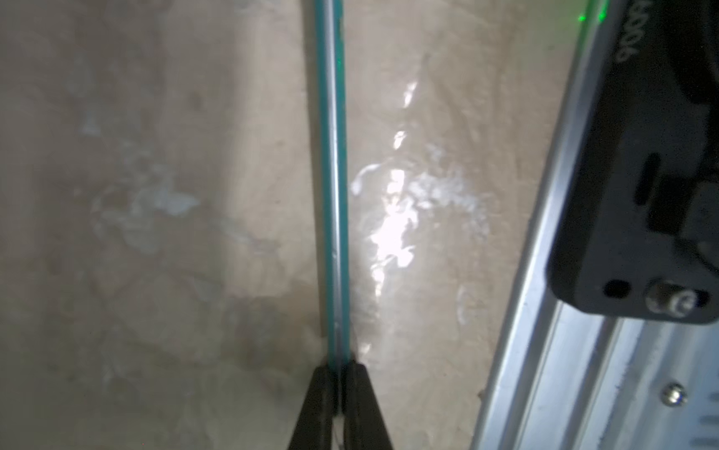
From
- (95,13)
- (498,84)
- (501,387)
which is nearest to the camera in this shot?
(95,13)

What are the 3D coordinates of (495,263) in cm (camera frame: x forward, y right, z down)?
(9.2, 4.3, 1.1)

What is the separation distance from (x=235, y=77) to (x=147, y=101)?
0.021 metres

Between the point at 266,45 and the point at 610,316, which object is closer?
the point at 266,45

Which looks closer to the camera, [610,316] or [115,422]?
[115,422]

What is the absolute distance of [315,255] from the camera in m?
0.079

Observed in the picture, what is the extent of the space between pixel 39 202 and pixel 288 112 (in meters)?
0.062

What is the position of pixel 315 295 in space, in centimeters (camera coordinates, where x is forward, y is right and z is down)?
(8.2, -1.3, 1.9)

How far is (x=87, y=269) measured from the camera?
0.068 meters

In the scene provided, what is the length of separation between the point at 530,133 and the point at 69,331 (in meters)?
0.138

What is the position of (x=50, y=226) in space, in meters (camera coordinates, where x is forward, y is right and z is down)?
(0.064, -0.075, 0.000)

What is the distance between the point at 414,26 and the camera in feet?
0.235

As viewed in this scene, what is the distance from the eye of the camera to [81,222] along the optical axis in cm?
6.5

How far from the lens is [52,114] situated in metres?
0.059

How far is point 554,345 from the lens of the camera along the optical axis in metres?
0.104

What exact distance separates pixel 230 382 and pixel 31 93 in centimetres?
8.3

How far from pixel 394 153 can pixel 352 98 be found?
18 mm

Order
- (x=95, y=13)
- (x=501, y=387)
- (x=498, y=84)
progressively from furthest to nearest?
(x=501, y=387), (x=498, y=84), (x=95, y=13)

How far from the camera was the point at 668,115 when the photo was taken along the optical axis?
84 millimetres

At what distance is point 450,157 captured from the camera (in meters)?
0.081

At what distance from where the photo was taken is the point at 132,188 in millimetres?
66

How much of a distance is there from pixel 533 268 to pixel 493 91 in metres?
0.054

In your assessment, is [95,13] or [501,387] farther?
[501,387]
